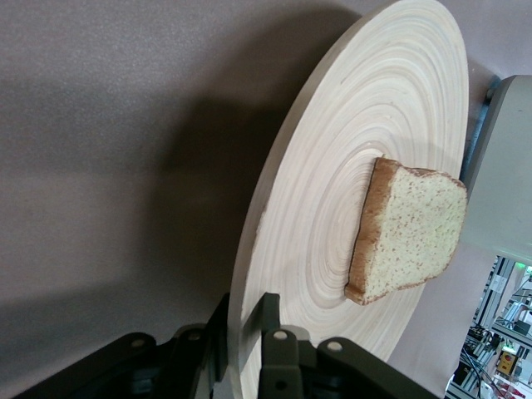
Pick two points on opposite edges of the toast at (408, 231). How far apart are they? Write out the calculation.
Physical size: about 10.4 cm
Edges: (393, 291), (425, 168)
Size in pixels = sqrt((425 - 393)^2 + (291 - 168)^2) = 127 px
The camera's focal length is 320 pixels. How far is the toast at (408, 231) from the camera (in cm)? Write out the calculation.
Depth = focal length * physical size / size in pixels = 320 * 10.4 / 127 = 26.2 cm
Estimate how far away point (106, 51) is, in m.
0.115
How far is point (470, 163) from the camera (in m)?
0.452
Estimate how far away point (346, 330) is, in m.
0.264
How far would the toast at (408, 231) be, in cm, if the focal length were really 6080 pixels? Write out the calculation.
Depth = focal length * physical size / size in pixels = 6080 * 10.4 / 127 = 497.9 cm
